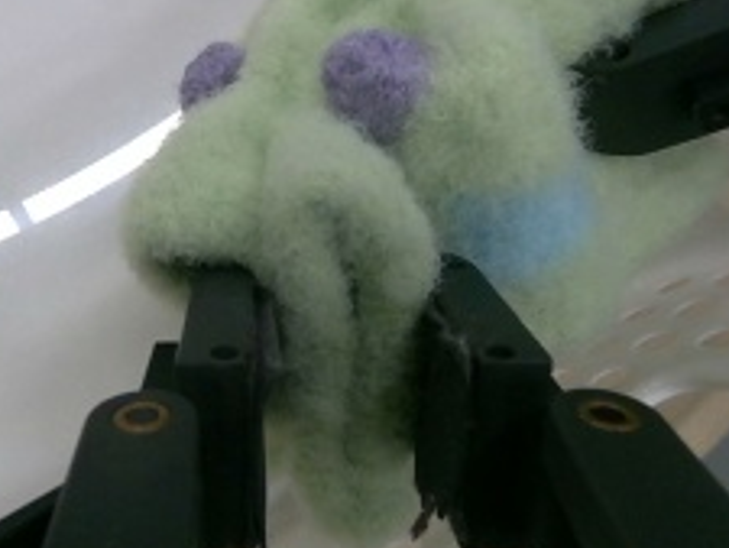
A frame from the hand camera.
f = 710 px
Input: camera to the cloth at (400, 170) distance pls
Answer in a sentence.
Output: The photo places the cloth at (400, 170) at a depth of 9.5 cm.
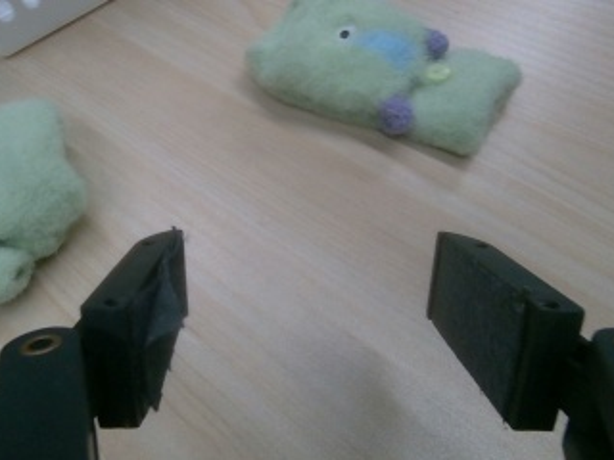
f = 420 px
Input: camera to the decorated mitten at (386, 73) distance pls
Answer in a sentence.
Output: The photo places the decorated mitten at (386, 73) at a depth of 17.8 cm.
